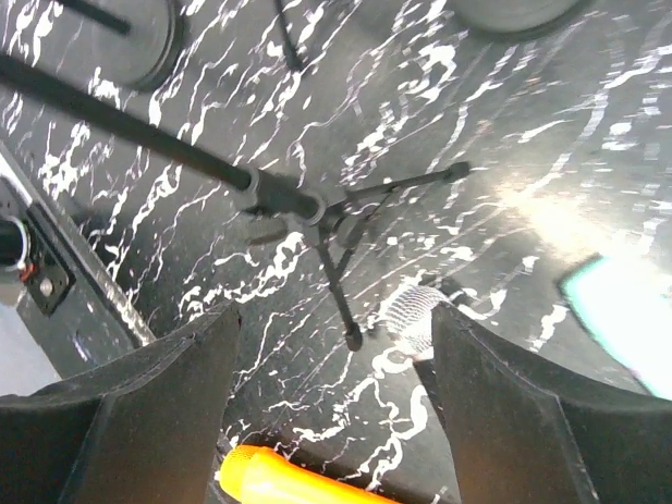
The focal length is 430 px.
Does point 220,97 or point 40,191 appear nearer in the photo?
point 220,97

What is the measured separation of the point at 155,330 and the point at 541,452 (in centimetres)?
45.1

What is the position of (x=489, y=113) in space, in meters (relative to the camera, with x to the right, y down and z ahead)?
(0.113, -0.102, 0.312)

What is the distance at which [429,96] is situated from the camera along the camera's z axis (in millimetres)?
330

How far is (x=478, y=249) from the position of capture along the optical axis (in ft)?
1.04

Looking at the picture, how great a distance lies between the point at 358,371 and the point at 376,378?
0.63 inches

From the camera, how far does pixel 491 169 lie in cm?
31.3

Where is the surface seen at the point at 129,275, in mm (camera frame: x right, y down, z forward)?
(-228, 26, 469)

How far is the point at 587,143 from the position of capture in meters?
0.29

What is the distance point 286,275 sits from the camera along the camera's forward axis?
0.39 metres

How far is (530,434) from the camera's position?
0.237 ft

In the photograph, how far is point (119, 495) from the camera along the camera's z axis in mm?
71

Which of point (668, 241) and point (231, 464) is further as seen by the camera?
point (231, 464)

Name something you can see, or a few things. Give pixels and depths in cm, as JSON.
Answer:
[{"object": "stand", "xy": [283, 193], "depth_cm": 22.2}]

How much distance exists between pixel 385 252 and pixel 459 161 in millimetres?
90

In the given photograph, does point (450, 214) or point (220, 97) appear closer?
point (450, 214)

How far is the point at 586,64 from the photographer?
0.939 ft

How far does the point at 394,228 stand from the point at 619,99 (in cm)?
17.5
